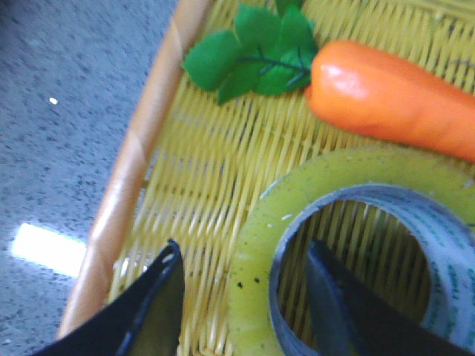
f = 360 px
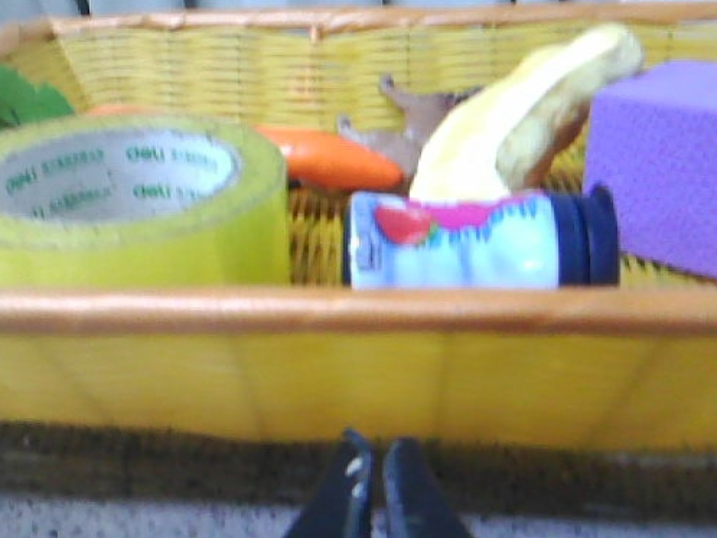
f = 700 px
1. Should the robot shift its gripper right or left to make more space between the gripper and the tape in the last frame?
right
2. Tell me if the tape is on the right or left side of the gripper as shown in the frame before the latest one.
right
